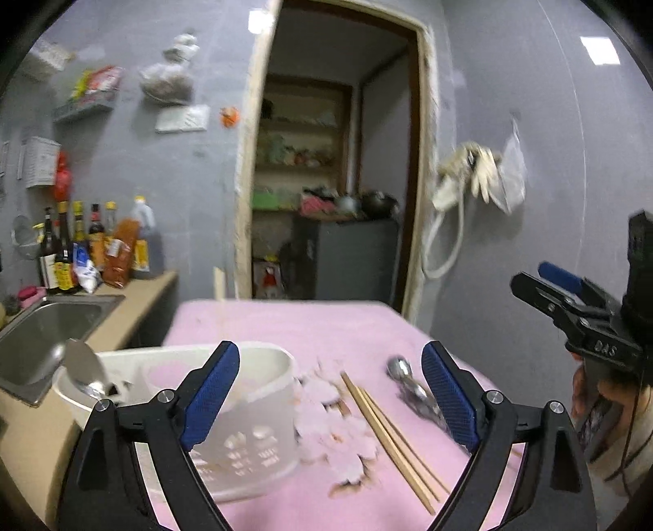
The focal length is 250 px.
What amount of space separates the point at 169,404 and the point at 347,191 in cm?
214.0

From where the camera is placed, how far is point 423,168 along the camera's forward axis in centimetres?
94.1

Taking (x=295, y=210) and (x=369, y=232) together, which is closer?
(x=369, y=232)

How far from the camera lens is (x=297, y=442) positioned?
220 mm

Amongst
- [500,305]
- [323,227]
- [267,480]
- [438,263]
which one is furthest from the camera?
[323,227]

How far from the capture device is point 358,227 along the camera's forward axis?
130.2cm

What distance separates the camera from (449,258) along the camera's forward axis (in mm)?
949

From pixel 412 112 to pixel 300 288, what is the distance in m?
1.18

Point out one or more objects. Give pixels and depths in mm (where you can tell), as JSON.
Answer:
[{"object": "metal spoon", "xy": [83, 367]}, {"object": "steel sink", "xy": [45, 326]}, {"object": "open doorway", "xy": [334, 184], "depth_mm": 2115}, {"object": "white plastic utensil holder", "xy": [245, 412], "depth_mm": 126}, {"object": "metal utensil", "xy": [412, 384], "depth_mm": 317}, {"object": "pink tablecloth", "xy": [306, 326], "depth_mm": 460}]

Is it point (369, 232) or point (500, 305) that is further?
point (369, 232)

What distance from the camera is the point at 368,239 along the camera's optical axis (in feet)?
4.43

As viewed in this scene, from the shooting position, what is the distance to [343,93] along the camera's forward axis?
1807 millimetres

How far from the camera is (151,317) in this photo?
0.73 m

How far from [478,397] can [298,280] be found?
1551mm

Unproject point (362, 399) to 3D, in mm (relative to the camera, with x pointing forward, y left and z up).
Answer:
(294, -45, -159)

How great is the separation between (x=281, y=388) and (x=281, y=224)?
6.747 feet

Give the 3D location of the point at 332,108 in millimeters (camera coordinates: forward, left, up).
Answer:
(1922, -45, 1522)

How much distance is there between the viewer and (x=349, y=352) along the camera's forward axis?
15.78 inches
